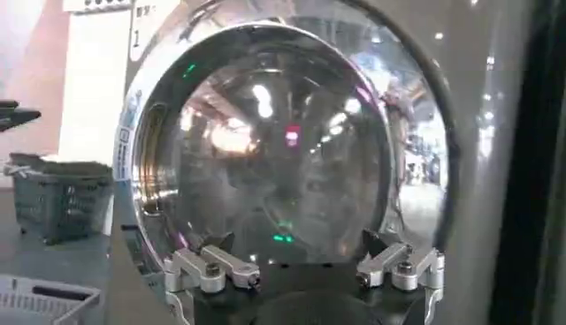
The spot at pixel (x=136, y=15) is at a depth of five hundred nineteen millimetres.
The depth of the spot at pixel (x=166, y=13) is five hundred ten millimetres.
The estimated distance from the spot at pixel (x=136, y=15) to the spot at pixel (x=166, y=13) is fifty-nine millimetres.
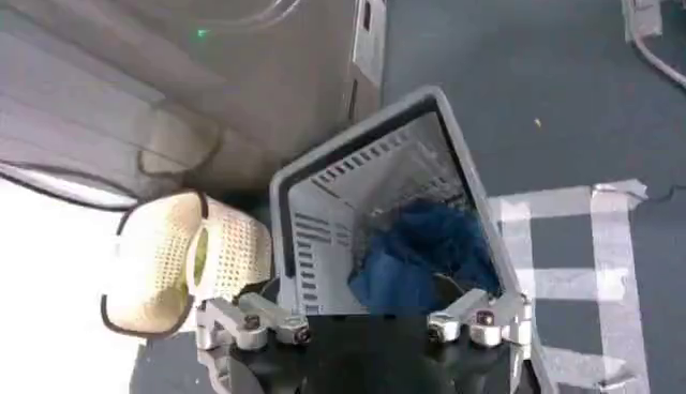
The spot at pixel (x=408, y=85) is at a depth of five hundred twenty-five millimetres.
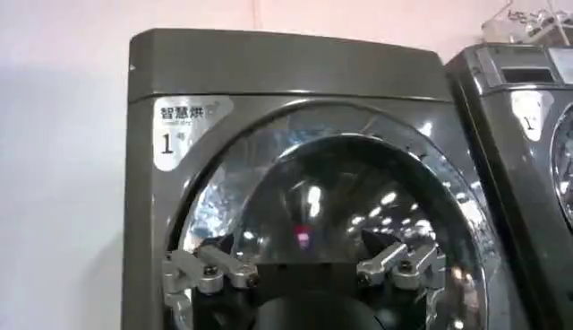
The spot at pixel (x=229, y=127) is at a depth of four hundred seventy-seven millimetres.
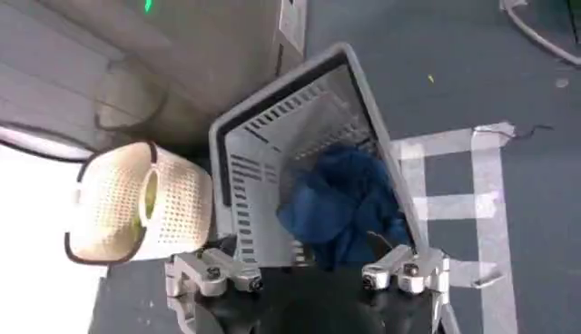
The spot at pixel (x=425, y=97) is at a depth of four hundred twenty-two millimetres.
